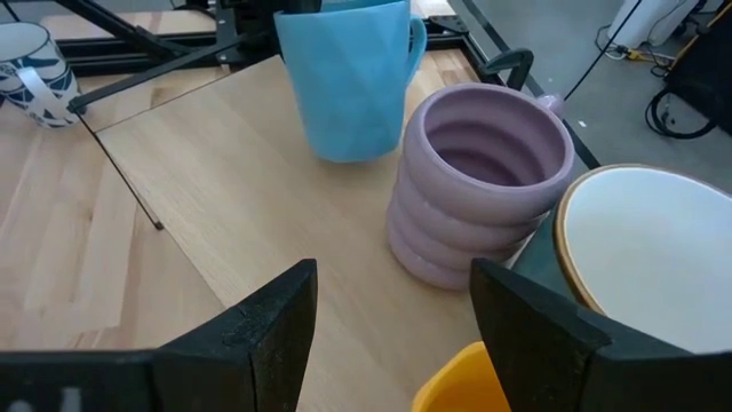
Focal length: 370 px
Operator: To center the gripper on the lavender mug at (486, 160), go left or right? Use a full sentence.
Robot: Aligning the TCP with the lavender mug at (486, 160) requires a shift to the right.
Operator: What's the remaining forward stroke to the blue mug at (332, 64) in centimetres? Use a full sentence.
Robot: Along the tool axis, the blue mug at (332, 64) sits beyond the tool tip by 15.0 cm.
Operator: Is the blue mug at (332, 64) right of the gripper or left of it? Use a full sentence.
Robot: For alignment with the blue mug at (332, 64), the direction of travel is left.
Operator: What forward advance puts the fingertips level with the lavender mug at (486, 160) in centimetres? Use a full sentence.
Robot: Along the gripper's pointing direction, the lavender mug at (486, 160) lies ahead of the fingertips by 13.6 cm.
